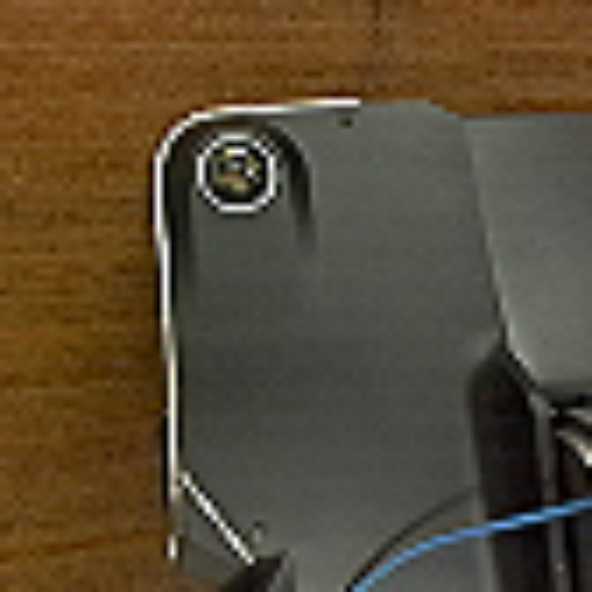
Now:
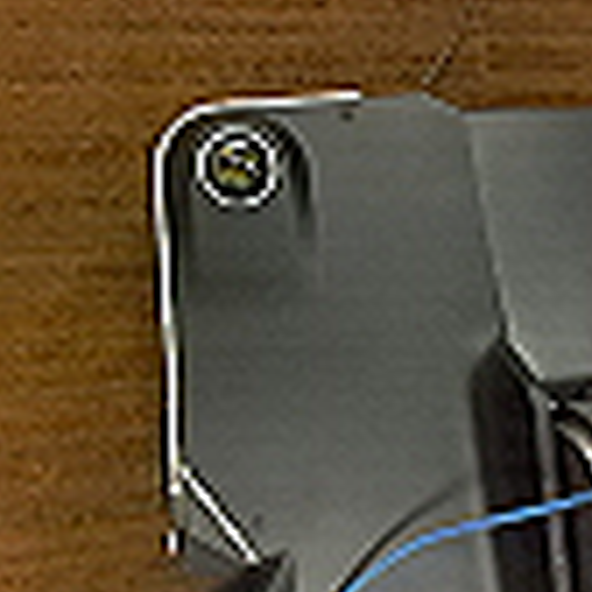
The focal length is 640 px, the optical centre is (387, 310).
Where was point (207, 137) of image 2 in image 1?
[207, 144]
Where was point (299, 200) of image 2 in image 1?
[299, 207]
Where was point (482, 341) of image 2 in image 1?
[482, 348]
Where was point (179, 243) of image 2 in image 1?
[179, 250]
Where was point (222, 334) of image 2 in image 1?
[221, 341]
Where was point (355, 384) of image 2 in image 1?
[355, 390]
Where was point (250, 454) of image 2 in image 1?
[249, 461]
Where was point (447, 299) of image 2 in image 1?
[447, 306]
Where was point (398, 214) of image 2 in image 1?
[398, 221]
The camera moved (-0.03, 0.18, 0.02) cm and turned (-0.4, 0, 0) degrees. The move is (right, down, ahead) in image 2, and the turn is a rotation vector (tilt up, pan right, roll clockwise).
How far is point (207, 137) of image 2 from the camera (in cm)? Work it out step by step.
Same point in image 1: (207, 144)
Lens distortion: small
Corrected for the turn = (207, 144) rotated by (0.4, 0, 0) degrees = (207, 139)
Shift in y = 139 - 137 = 2 px, too small to triangulate
Estimated depth ≈ 44.1 cm
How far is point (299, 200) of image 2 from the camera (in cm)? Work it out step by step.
Same point in image 1: (299, 207)
Lens distortion: small
Corrected for the turn = (299, 207) rotated by (0.4, 0, 0) degrees = (299, 202)
Shift in y = 202 - 200 = 2 px, too small to triangulate
Estimated depth ≈ 45.0 cm
